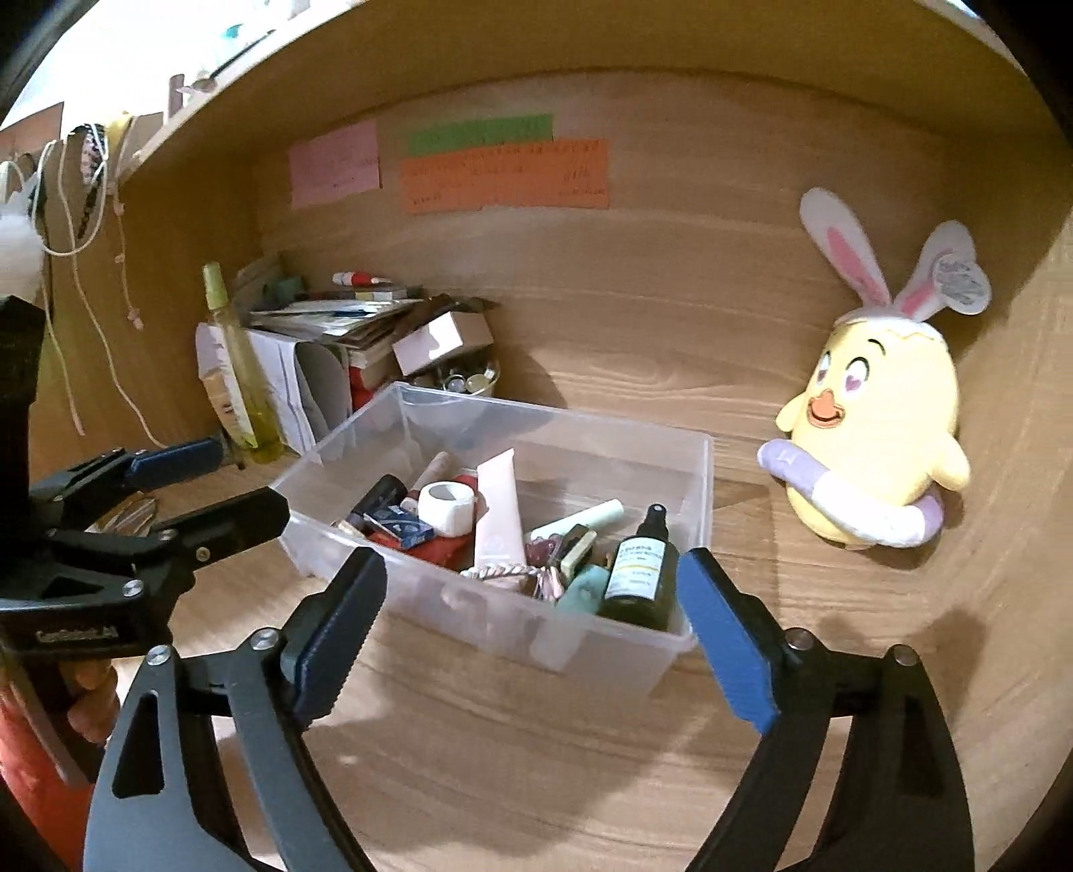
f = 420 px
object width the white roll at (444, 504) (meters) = 0.038
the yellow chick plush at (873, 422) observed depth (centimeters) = 19.5
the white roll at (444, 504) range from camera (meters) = 0.267
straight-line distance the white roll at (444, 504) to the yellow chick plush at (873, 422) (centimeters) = 28.8
